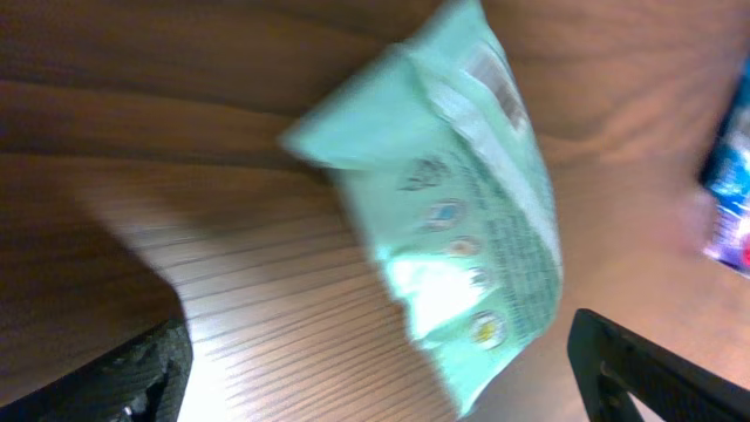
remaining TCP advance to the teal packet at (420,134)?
3.3 cm
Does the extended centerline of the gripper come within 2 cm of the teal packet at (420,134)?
no
